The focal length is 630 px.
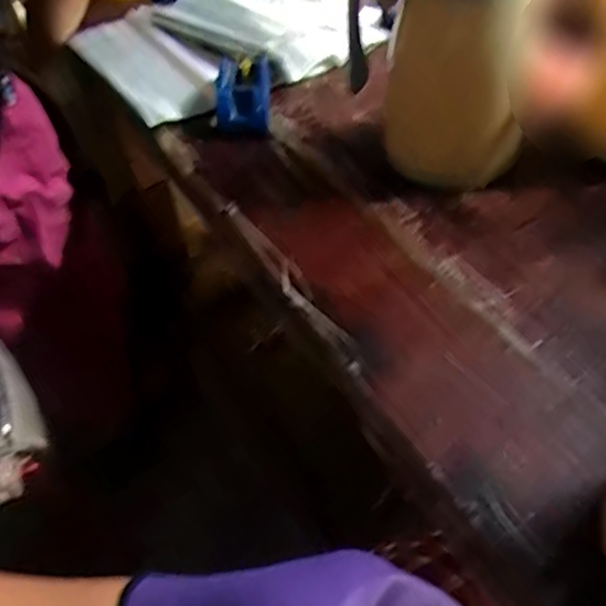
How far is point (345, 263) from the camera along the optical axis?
560 mm

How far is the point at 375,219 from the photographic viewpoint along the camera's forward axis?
0.590m

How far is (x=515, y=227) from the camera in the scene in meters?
0.586

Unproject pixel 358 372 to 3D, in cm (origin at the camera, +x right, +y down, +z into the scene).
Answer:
(4.3, 5.4, 49.1)

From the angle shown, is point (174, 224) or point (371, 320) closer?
point (371, 320)

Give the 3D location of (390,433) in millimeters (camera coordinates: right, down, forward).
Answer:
(66, 98, 476)

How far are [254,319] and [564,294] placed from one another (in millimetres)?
918

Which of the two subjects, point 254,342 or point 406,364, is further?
point 254,342

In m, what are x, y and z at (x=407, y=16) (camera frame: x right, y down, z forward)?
(0.094, -0.257, 0.566)

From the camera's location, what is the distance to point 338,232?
571 mm

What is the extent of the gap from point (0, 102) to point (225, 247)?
0.854 metres

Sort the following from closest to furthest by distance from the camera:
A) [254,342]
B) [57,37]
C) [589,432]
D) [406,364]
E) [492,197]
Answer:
1. [589,432]
2. [406,364]
3. [492,197]
4. [57,37]
5. [254,342]

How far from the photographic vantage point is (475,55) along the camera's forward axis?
21.56 inches

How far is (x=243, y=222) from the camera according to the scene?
0.587 meters

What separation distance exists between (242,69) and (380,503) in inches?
30.57

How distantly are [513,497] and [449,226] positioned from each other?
26.8 cm

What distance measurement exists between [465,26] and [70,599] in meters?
0.516

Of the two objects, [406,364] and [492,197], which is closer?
[406,364]

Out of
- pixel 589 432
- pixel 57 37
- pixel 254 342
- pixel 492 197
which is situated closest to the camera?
pixel 589 432

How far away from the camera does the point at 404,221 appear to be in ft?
1.964

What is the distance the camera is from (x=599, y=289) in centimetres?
52.7

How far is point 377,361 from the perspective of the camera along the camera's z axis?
1.616 feet

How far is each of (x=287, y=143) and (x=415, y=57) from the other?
0.187 m
